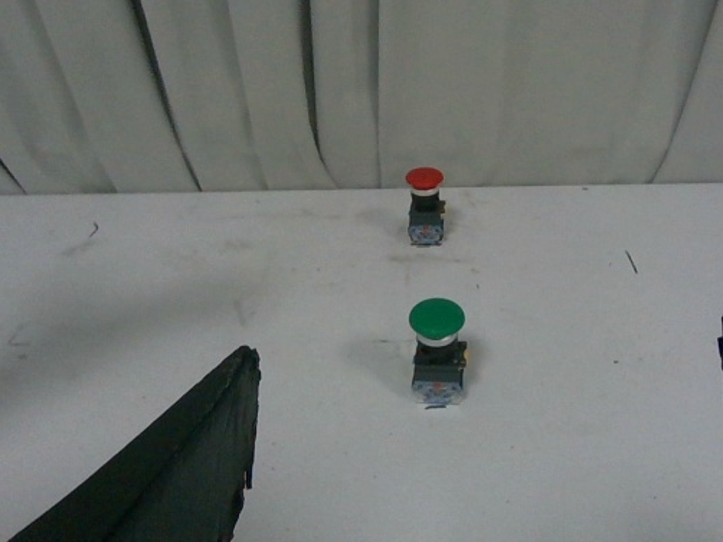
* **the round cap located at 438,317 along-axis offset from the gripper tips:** 233 millimetres
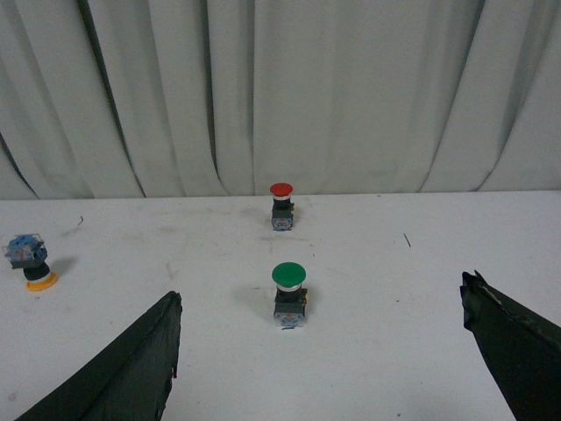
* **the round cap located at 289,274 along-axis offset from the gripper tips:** 234 millimetres
